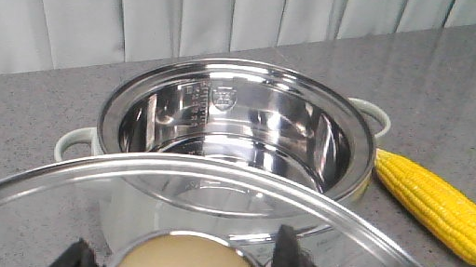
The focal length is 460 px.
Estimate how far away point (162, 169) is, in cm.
20.7
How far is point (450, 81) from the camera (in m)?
0.76
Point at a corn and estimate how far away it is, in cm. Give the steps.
Pixel: (436, 203)
Endpoints: (422, 222), (451, 186)
Size in pixels = √((451 − 422)² + (222 − 186)²) = 46 px
True size ≈ 4.8 cm
Distance = focal length × true size / size in pixels = 460 × 4.8 / 46 = 48.0 cm
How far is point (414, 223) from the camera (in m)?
0.50
